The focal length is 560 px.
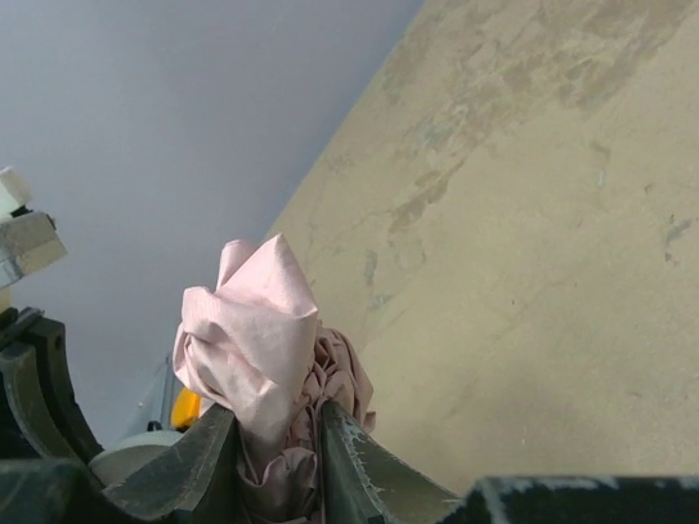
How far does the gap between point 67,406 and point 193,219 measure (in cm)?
43.2

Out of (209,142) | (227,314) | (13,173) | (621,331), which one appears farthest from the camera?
(209,142)

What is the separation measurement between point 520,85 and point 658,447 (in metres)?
0.25

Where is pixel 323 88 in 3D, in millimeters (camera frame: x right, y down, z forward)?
(-31, -201, 649)

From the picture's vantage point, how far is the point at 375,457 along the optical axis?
9.6cm

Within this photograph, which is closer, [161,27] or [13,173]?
[13,173]

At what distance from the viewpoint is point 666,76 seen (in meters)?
0.26

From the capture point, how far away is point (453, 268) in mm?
321

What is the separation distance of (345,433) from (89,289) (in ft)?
2.19

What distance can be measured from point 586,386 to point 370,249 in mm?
227

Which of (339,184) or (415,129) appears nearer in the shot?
(415,129)

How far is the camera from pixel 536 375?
23.7 centimetres

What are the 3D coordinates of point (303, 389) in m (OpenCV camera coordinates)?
(-0.011, 0.029, 0.127)

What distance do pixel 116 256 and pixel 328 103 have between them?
0.32 meters

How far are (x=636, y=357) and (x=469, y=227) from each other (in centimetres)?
14.0

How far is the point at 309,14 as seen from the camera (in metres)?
0.61

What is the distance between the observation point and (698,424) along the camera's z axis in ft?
0.58

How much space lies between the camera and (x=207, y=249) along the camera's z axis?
2.290 ft

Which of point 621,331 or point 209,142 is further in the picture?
point 209,142

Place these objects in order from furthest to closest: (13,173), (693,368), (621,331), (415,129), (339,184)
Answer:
(339,184)
(415,129)
(13,173)
(621,331)
(693,368)

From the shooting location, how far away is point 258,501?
113 mm

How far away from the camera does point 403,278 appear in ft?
1.19

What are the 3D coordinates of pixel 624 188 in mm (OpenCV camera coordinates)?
(116, -31, 249)
